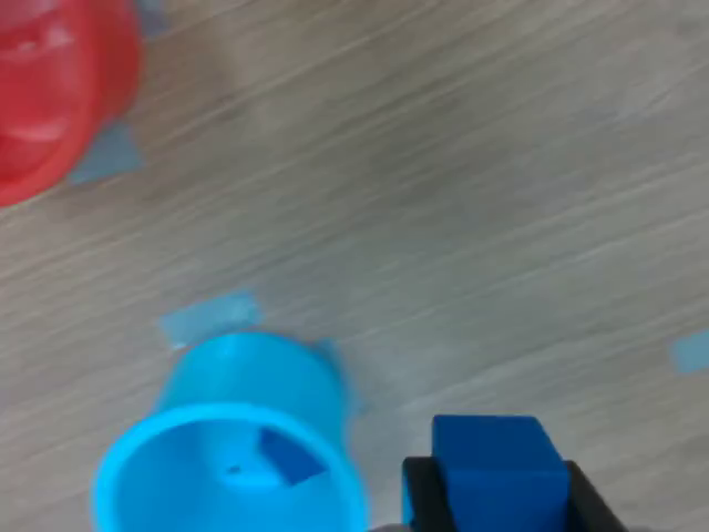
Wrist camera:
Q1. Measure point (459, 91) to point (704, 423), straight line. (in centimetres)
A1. 19.7 centimetres

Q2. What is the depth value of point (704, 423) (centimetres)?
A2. 32.3 centimetres

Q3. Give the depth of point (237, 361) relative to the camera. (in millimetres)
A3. 271 millimetres

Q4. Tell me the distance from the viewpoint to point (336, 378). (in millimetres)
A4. 308 millimetres

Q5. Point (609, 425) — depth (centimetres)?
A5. 32.3 centimetres

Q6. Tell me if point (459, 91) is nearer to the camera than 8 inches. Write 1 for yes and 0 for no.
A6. 0

